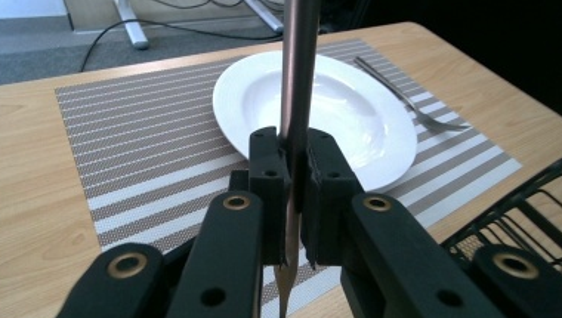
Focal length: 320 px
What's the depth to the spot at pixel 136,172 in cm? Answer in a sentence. Relative to the camera, the spot at pixel 136,172 sits at a depth of 27.6 centimeters.
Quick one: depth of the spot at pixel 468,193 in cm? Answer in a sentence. From the lens, the spot at pixel 468,193 is about 34.2 centimeters away.
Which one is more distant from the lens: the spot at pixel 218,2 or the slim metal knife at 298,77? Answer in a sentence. Given the spot at pixel 218,2 and the slim metal knife at 298,77, the farther one from the lens is the spot at pixel 218,2.
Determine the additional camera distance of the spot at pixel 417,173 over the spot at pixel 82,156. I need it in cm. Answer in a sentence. The difference in camera distance, the spot at pixel 417,173 minus the spot at pixel 82,156, is 7.1 centimeters.
